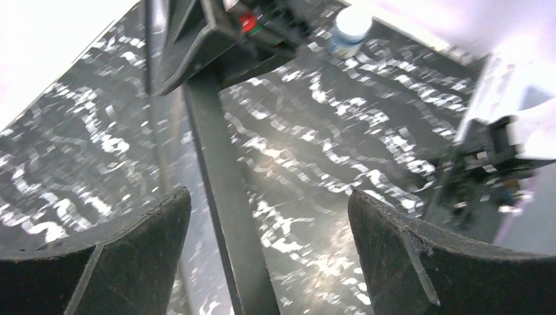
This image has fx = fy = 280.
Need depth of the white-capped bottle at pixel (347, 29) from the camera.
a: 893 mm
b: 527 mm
b
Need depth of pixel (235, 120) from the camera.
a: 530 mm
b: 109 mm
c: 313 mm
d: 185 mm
a
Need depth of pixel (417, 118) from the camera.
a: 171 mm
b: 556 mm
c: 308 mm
b
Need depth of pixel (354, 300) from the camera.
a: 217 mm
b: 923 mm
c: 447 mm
c
